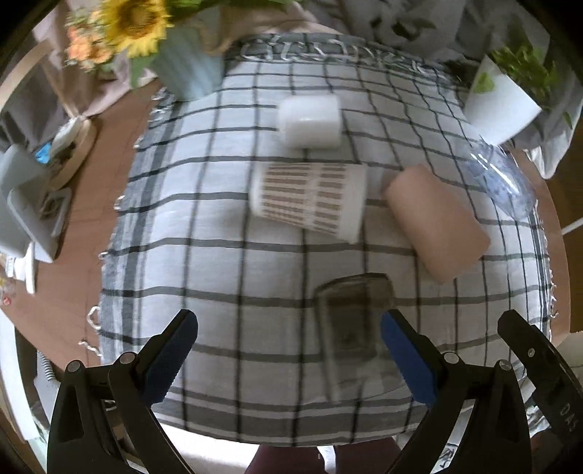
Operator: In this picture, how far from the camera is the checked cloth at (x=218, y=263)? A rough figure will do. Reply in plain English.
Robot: About 215 mm.
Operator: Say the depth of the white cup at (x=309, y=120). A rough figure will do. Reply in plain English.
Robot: Estimated at 200 mm.
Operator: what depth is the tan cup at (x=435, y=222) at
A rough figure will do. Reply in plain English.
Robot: I'd estimate 165 mm.
